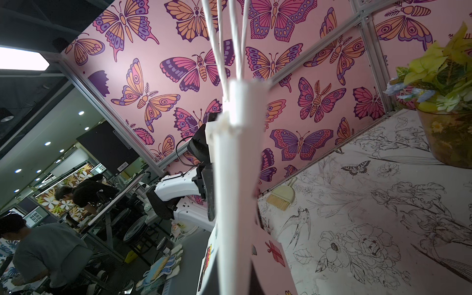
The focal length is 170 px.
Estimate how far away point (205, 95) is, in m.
0.70
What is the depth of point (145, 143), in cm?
76.3
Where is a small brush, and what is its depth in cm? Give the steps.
Position in the image: (280, 194)
Edges: (278, 186), (293, 200)
Apparent size = √((293 − 278)² + (200 − 186)²) = 21 px
Actual size ≈ 9.2 cm
Depth = focal length × actual size ÷ apparent size = 170 × 9.2 ÷ 21 = 74.5 cm
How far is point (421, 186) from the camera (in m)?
0.44
